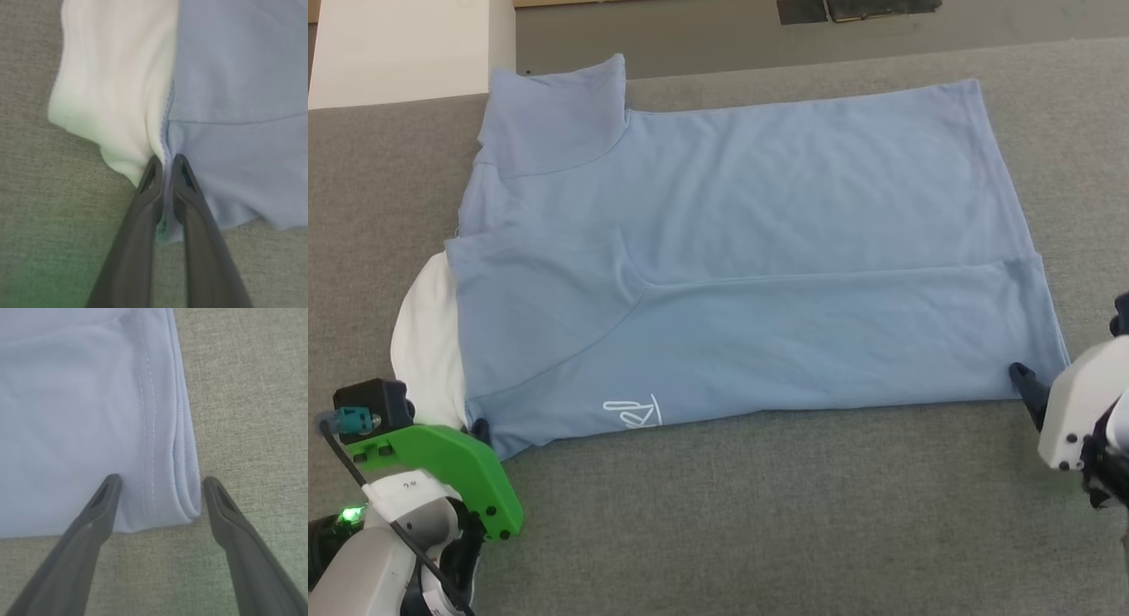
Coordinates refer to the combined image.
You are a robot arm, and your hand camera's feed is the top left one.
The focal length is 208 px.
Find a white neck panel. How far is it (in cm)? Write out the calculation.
Location: (114, 86)
Endpoints: (54, 83), (168, 94)
Span in pixels = √((168 - 54)² + (94 - 83)²) = 115 px
Physical span ≈ 5.2 cm
Depth = focal length · physical span / span in pixels = 208 · 5.2 / 115 = 9.4 cm
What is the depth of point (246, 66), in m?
0.11
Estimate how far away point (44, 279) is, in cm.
8.3
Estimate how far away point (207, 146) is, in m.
0.10
